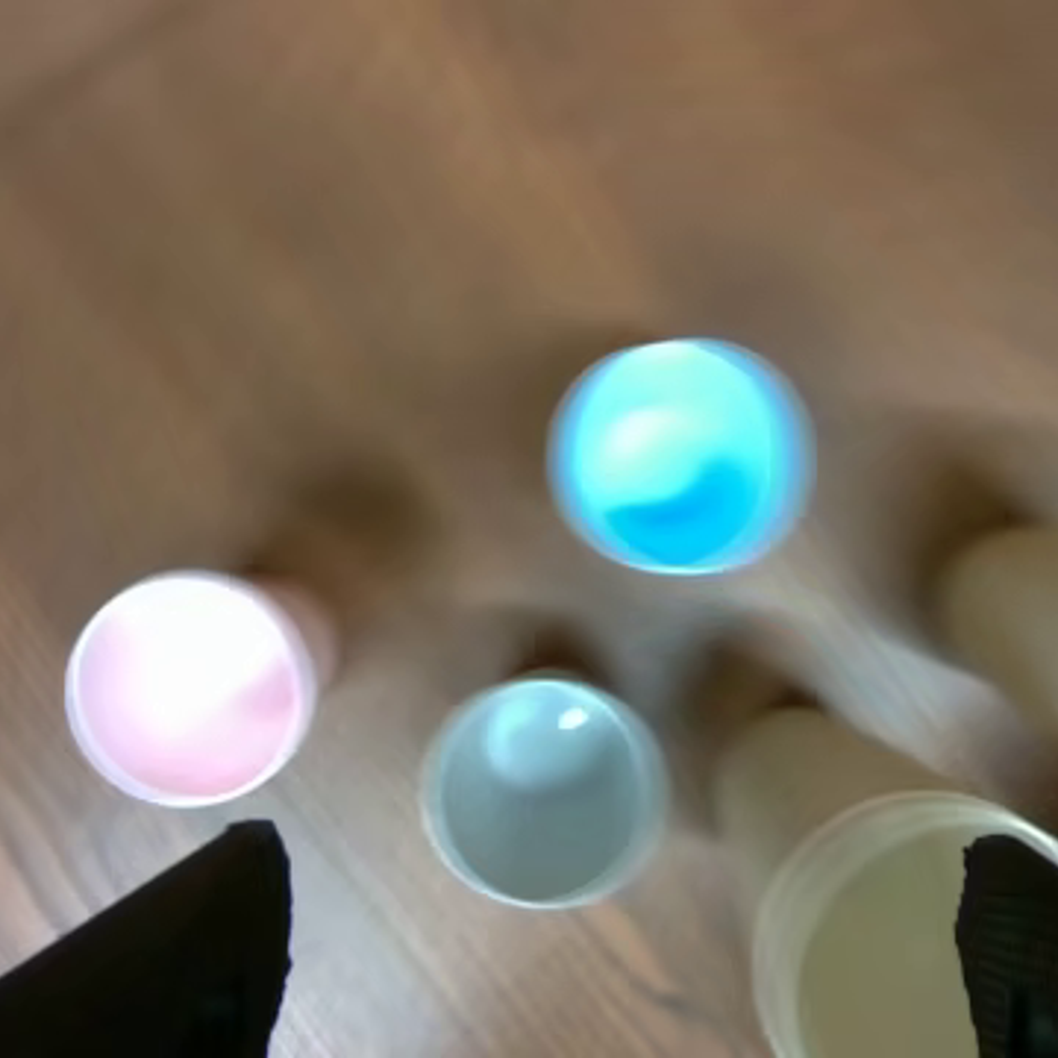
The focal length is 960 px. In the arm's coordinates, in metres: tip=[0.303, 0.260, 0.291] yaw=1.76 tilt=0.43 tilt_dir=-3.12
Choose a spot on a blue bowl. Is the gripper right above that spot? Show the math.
Blue bowl: at (677, 427)
Spot straight below the gripper: (575, 585)
Offset right in the picture ≈ 0.041 m
Offset up in the picture ≈ 0.066 m
Picture right, in the arm's axes = (cos(yaw), sin(yaw)) = (cos(1.76), sin(1.76)) = (-0.188, 0.982)
Picture up, in the arm's axes = (-sin(yaw), cos(yaw)) = (-0.982, -0.188)
Move = offset right × picture right + offset up × picture up = 0.041 × (-0.188, 0.982) + 0.066 × (-0.982, -0.188) = (-0.073, 0.028) m
New position = tip + move = (0.303, 0.260) + (-0.073, 0.028) = (0.230, 0.288) m
Distance to move = √((-0.073)² + 0.028²) = 0.078 m
Lined up (within 0.02 m)? 0.078 ≥ 0.02, so no
